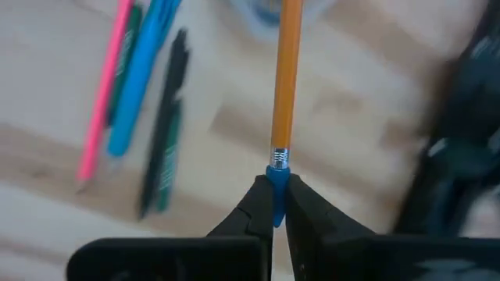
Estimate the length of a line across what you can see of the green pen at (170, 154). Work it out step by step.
Actual span ≈ 8.6 cm
Opposite edges: (161, 211), (179, 99)
Span in the image = √((179 - 161)² + (211 - 99)²) = 113 px
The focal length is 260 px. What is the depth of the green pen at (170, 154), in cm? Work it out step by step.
Depth = focal length × actual span / span in the image = 260 × 8.6 / 113 = 19.8 cm
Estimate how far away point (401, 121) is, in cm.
25.4
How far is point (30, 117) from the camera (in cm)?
16.8
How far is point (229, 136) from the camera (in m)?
0.207
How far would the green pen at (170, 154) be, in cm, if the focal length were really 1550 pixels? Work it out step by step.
Depth = focal length × actual span / span in the image = 1550 × 8.6 / 113 = 118.0 cm
